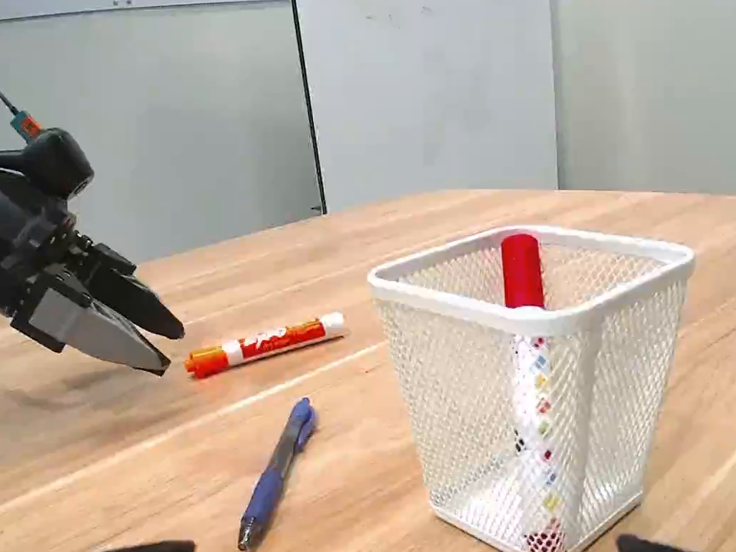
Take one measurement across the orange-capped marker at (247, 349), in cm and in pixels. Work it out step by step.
Actual size ≈ 12.0 cm
Opposite edges: (186, 368), (344, 320)
Size in the image = √((344 − 186)² + (368 − 320)²) = 165 px
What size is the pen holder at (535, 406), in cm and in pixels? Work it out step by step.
Actual size ≈ 13.7 cm
Opposite edges: (472, 534), (540, 227)
Size in the image = √((540 − 472)² + (534 − 227)²) = 314 px
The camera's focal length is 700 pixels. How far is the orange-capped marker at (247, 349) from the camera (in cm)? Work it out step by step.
Depth = focal length × actual size ÷ size in the image = 700 × 12.0 ÷ 165 = 50.9 cm
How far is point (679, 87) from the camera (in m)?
2.549
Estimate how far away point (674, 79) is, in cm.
254.5
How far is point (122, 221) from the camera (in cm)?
202.7
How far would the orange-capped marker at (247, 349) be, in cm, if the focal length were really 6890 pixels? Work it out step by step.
Depth = focal length × actual size ÷ size in the image = 6890 × 12.0 ÷ 165 = 501.1 cm
